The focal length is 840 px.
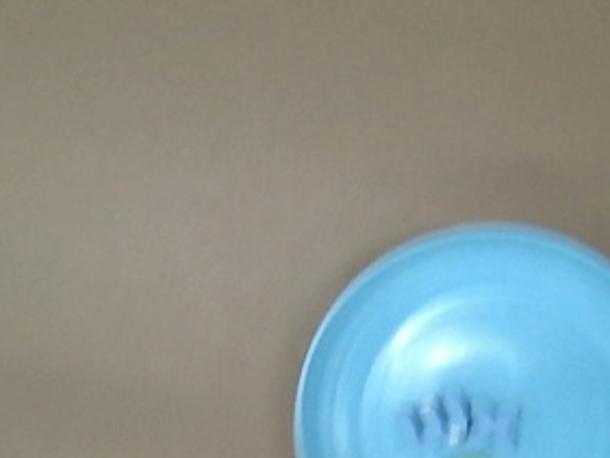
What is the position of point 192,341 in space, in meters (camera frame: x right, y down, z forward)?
(-0.063, 0.064, 0.478)

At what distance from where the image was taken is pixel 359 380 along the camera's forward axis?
0.442 metres

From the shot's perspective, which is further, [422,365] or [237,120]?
[237,120]

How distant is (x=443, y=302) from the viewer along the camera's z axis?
437 mm

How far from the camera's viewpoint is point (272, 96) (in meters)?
0.481

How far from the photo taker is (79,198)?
1.656 ft

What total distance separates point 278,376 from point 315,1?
0.678 feet

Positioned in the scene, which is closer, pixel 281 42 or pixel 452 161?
pixel 452 161

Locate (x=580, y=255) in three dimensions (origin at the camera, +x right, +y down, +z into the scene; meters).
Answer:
(0.136, 0.013, 0.406)

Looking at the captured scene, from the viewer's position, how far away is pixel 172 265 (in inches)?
19.14

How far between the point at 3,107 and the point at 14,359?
0.148 meters

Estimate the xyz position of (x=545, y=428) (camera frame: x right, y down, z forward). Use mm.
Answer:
(125, 103, 418)

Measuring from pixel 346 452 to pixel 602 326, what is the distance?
14.8cm

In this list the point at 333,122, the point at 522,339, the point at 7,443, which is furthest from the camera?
the point at 7,443

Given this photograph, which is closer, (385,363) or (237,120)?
(385,363)

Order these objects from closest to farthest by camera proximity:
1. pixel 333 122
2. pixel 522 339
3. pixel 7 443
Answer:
pixel 522 339 < pixel 333 122 < pixel 7 443

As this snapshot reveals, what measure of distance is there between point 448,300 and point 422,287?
0.050ft

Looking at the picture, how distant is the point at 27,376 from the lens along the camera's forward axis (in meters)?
0.502

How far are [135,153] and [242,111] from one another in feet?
0.219

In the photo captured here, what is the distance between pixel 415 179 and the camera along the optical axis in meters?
0.455

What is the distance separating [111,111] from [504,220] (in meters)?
0.232

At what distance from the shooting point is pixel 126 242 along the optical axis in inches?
19.47

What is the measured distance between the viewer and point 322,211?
0.467 m
